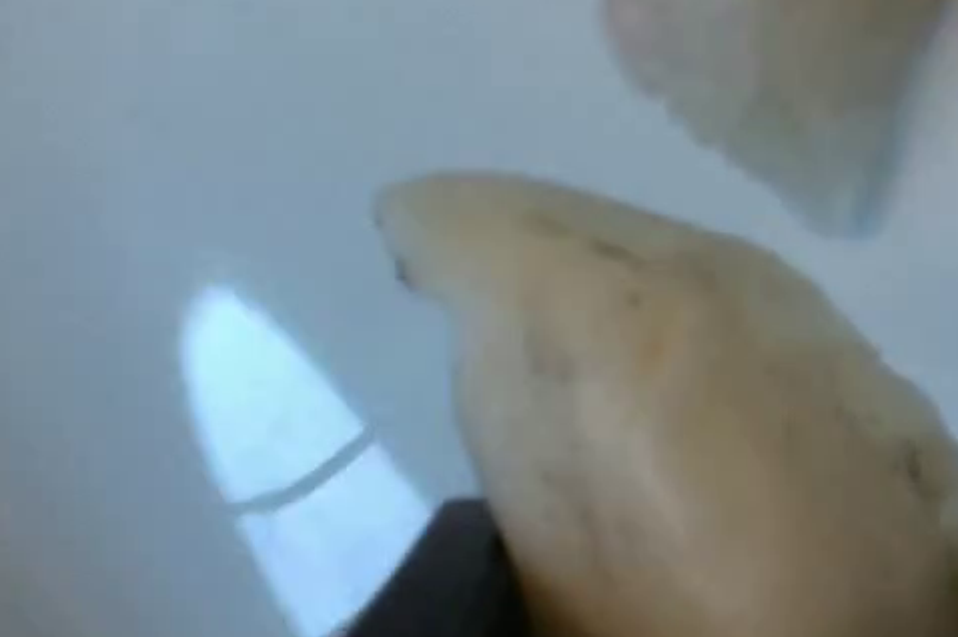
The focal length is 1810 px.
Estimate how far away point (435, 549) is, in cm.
10.6
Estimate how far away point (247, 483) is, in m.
0.190
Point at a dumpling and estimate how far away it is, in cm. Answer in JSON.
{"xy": [726, 471], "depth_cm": 9.6}
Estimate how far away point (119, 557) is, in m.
0.197
